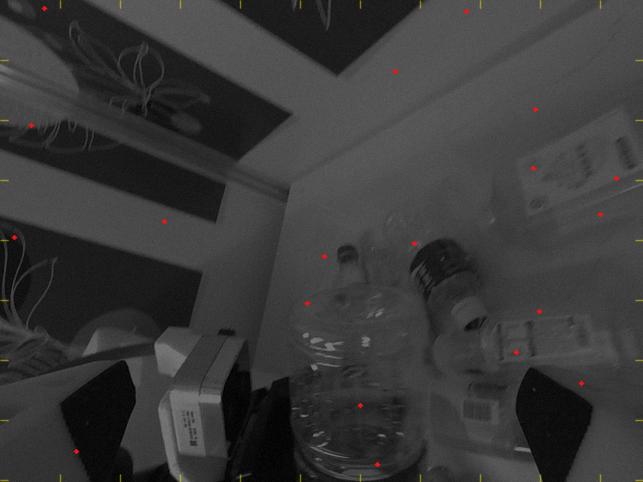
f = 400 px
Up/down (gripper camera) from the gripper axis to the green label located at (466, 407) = Down.
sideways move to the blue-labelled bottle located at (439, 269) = Right: 11.4 centimeters.
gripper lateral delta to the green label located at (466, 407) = Right: 11.6 centimeters.
